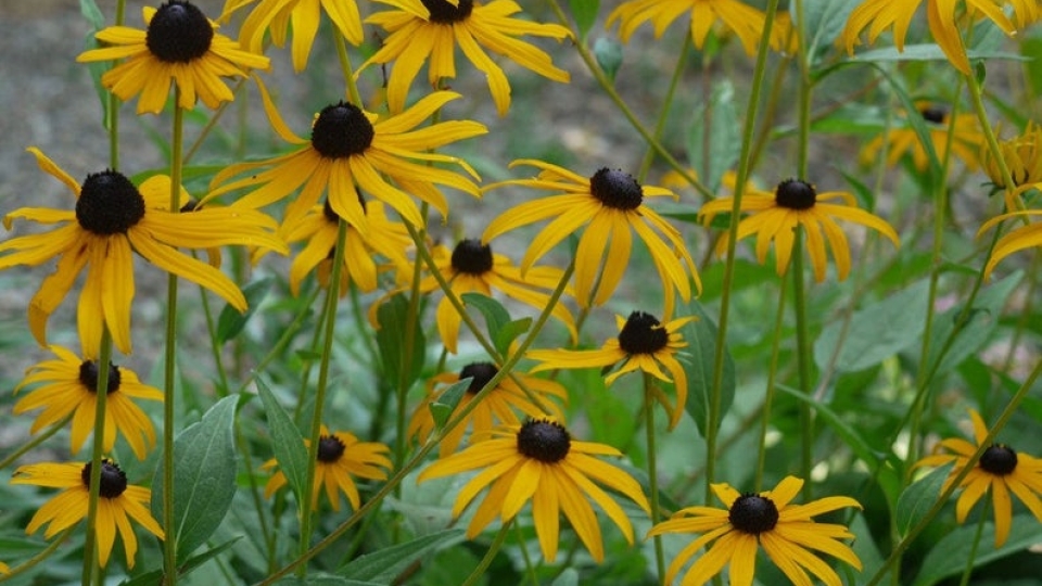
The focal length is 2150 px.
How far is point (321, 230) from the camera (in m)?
0.66
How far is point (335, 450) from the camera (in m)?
0.66
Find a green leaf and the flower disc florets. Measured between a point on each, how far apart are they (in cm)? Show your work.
Green leaf: at (200, 476), depth ≈ 56.1 cm
Flower disc florets: at (109, 204), depth ≈ 49.8 cm
Gap across the image ≈ 7.0 cm
Depth gap = 56.1 - 49.8 = 6.3 cm
Straight-line distance = √(gap across the image² + depth gap²) = √(7.0² + 6.3²) = 9.4 cm
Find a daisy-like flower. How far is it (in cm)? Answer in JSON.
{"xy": [357, 163], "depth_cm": 53.3}
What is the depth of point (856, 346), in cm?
75.8
